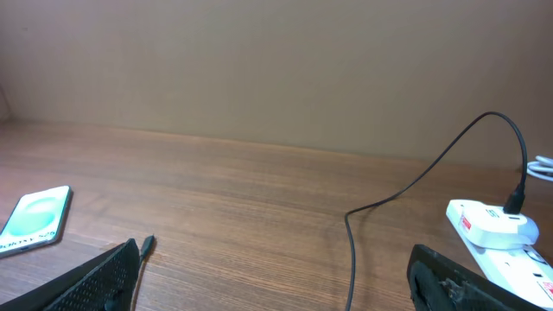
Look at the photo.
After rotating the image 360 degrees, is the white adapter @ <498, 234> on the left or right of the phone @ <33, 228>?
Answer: right
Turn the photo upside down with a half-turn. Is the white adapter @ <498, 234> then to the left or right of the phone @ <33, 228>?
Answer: left
